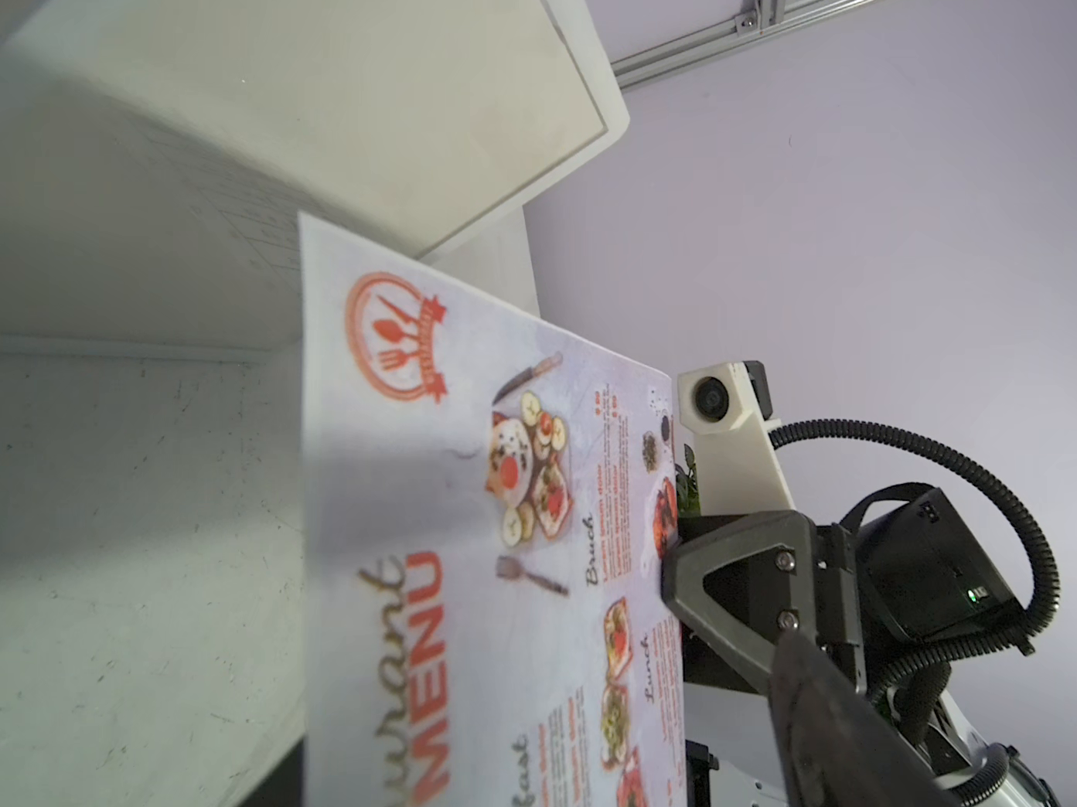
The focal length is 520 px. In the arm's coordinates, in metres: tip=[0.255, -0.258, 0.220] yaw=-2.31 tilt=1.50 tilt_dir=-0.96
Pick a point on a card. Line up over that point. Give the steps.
Card: at (488, 552)
Spot straight below the gripper: (531, 672)
Offset right in the image ≈ -0.023 m
Offset up in the image ≈ 0.010 m
Image right, in the arm's axes = (cos(yaw), sin(yaw)) = (cos(-2.31), sin(-2.31)) = (-0.674, -0.739)
Image up, in the arm's axes = (-sin(yaw), cos(yaw)) = (0.739, -0.674)
Move = offset right × image right + offset up × image up = -0.023 × (-0.674, -0.739) + 0.010 × (0.739, -0.674) = (0.023, 0.010) m
New position = tip + move = (0.255, -0.258) + (0.023, 0.010) = (0.278, -0.248) m
Length of the move = √(0.023² + 0.010²) = 0.025 m
Lined up to begin with (within 0.02 m)? 0.025 ≥ 0.02, so no
